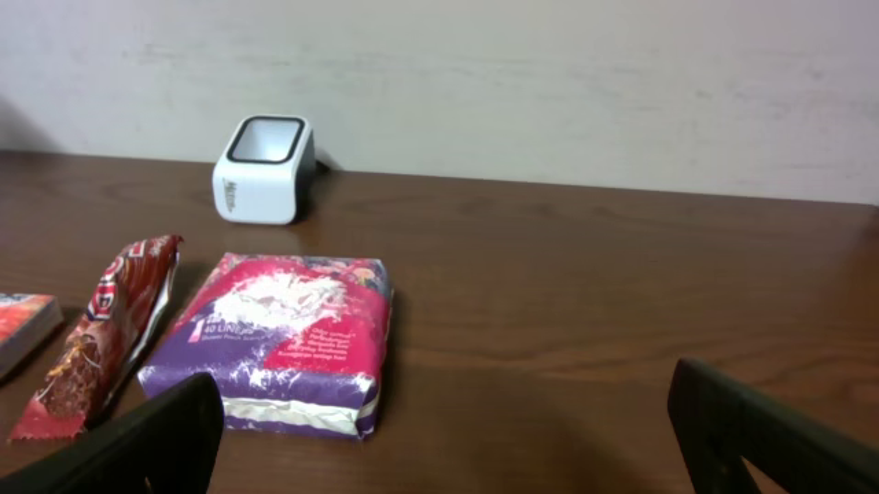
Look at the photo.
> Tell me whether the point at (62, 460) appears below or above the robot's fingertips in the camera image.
Below.
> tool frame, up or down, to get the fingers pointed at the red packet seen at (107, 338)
Down.
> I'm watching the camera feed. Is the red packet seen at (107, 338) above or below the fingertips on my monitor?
Above.
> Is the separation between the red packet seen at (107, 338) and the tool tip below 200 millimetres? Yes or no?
No.
